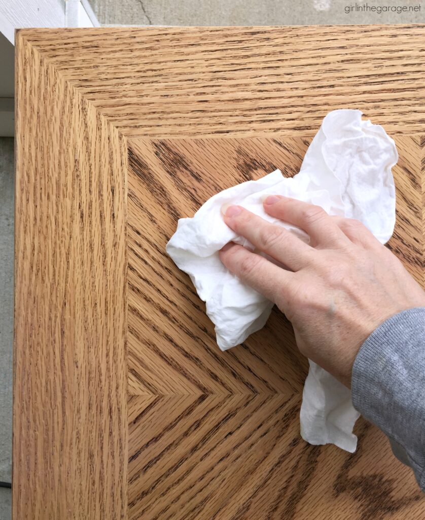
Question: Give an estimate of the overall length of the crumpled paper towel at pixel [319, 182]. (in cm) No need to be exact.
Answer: 26 centimeters

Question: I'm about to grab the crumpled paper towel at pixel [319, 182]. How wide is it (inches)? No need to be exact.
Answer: 6 inches

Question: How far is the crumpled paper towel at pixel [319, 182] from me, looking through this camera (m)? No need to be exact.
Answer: 0.46 meters

